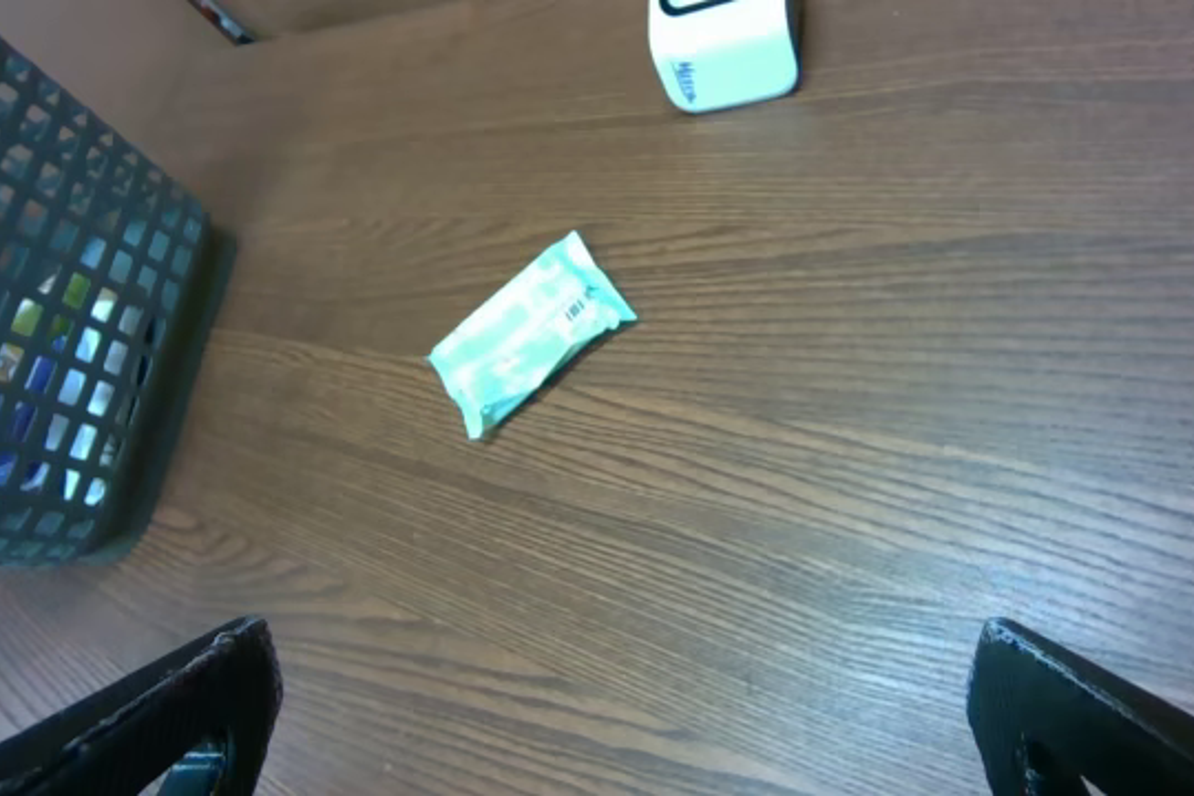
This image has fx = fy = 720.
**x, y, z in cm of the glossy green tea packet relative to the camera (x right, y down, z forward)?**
[-3.7, -5.6, 45.7]

